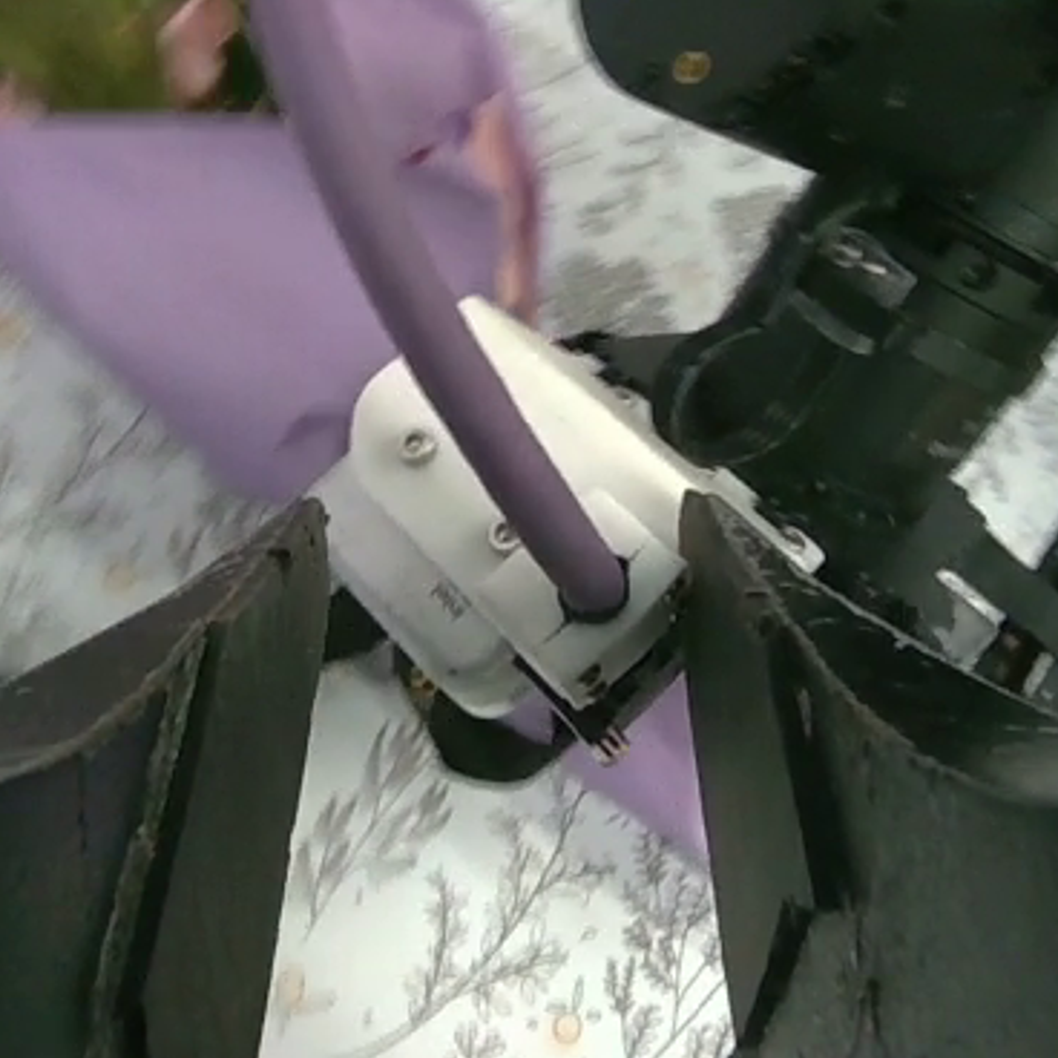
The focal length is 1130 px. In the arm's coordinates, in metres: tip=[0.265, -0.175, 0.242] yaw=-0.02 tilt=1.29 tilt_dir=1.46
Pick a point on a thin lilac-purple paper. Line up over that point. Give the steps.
Thin lilac-purple paper: at (176, 240)
Spot straight below the gripper: (486, 535)
Gap right in the picture ≈ -0.047 m
Gap up in the picture ≈ 0.122 m
Picture right, in the arm's axes = (cos(yaw), sin(yaw)) = (cos(-0.02), sin(-0.02)) = (1.000, -0.020)
Picture up, in the arm's axes = (-sin(yaw), cos(yaw)) = (0.020, 1.000)
Move = gap right × picture right + gap up × picture up = -0.047 × (1.000, -0.020) + 0.122 × (0.020, 1.000) = (-0.045, 0.123) m
New position = tip + move = (0.265, -0.175) + (-0.045, 0.123) = (0.220, -0.052) m
Distance to move = √((-0.045)² + 0.123²) = 0.131 m
Already lined up (within 0.02 m)? 0.131 ≥ 0.02, so no
